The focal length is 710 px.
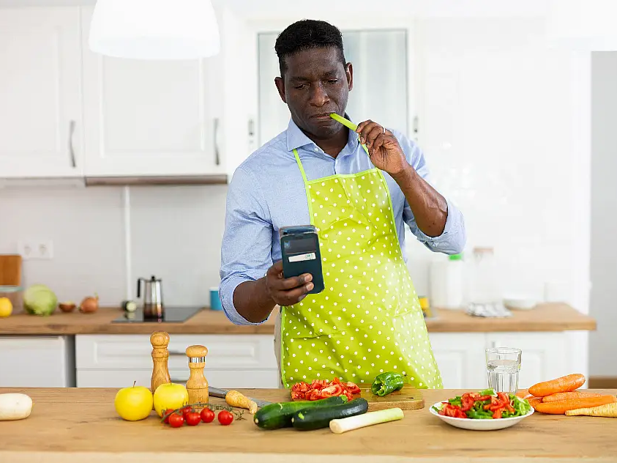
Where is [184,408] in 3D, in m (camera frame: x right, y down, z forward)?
(-0.26, 0.37, 1.48)

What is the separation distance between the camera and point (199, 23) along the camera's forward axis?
166cm

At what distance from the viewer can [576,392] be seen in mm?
1559

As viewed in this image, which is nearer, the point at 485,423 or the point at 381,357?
the point at 485,423

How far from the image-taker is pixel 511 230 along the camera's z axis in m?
3.40

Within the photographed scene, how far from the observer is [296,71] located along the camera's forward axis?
1808mm

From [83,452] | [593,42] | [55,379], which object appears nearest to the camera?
[83,452]

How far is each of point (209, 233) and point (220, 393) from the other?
1.91m

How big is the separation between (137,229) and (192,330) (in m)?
0.78

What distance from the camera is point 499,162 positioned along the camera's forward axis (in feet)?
11.1

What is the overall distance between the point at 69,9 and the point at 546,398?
2.64m

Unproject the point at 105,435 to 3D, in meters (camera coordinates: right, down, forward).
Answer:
(-0.40, 0.41, 1.41)

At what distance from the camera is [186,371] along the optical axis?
3.01 m

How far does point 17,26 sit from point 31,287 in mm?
1184

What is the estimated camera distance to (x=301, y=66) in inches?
70.8

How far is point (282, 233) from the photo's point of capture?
56.8 inches

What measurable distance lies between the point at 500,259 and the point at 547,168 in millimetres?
488

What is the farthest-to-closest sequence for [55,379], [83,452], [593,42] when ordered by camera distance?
1. [55,379]
2. [593,42]
3. [83,452]

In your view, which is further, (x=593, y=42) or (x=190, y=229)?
(x=190, y=229)

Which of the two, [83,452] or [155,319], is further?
[155,319]

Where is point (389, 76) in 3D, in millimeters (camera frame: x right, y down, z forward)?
(384, -738, 3361)

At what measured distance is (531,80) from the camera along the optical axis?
3.34 m

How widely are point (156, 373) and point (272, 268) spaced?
0.38 metres
